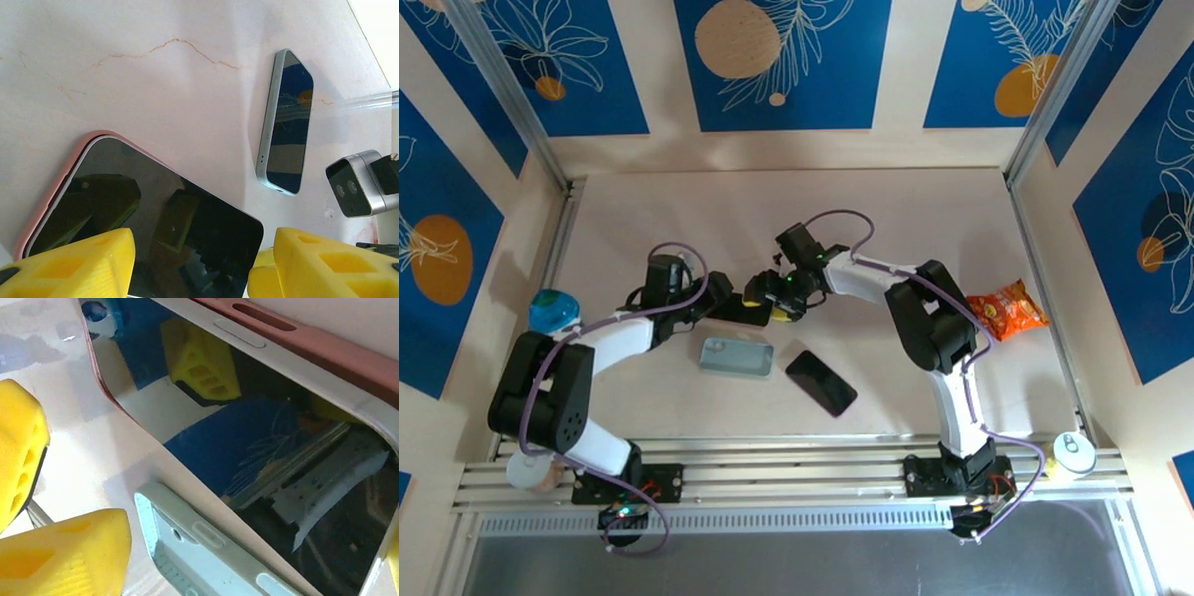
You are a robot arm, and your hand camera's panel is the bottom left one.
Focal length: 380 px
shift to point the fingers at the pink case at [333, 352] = right: 1.7 centimetres, then up: 4.1 centimetres
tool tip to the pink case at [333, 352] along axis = 1.6 centimetres
